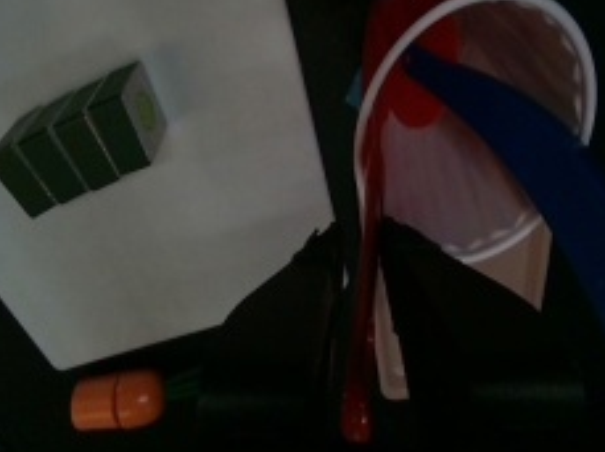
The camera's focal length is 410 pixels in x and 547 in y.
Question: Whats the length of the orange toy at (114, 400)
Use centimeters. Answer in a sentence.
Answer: The estimated length of the orange toy at (114, 400) is 8.0 cm.

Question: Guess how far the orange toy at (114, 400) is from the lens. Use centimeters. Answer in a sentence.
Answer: Seen from the camera, the orange toy at (114, 400) lies at a depth of 36.1 cm.

